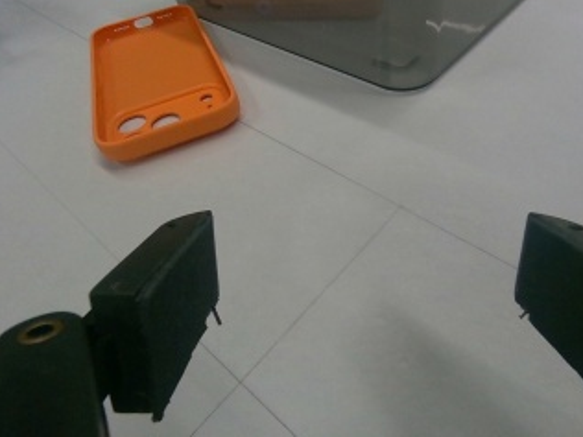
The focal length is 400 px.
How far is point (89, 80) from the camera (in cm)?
26.3
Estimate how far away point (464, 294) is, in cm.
14.6
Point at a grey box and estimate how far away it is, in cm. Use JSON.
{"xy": [382, 30], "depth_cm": 19.8}
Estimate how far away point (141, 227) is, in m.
0.181
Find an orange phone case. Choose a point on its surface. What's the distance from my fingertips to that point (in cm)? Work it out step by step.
Where the fingertips would meet: at (361, 238), depth ≈ 11.2 cm
Orange phone case: at (163, 80), depth ≈ 24.8 cm
Forward = object depth − fingertip depth = 24.8 − 11.2 = 13.6 cm
Right of the fingertips ≈ -11.2 cm
Down from the fingertips ≈ -9.0 cm
Straight-line distance = √(forward² + right² + down²) = √(13.6² + (-11.2)² + (-9.0)²) = 19.8 cm
